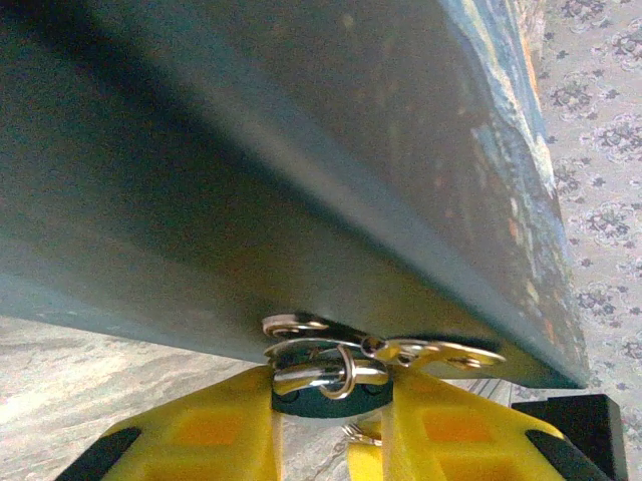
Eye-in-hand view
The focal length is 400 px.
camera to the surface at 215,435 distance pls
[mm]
That's 65 mm.
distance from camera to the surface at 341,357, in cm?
Approximately 7.8 cm.
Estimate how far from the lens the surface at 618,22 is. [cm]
I'd estimate 50.3 cm.
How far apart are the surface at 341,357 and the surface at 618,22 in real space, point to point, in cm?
64.4 cm
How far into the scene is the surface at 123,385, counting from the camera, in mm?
Somewhere near 130 mm.
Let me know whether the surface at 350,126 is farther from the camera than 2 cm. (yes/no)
Yes.
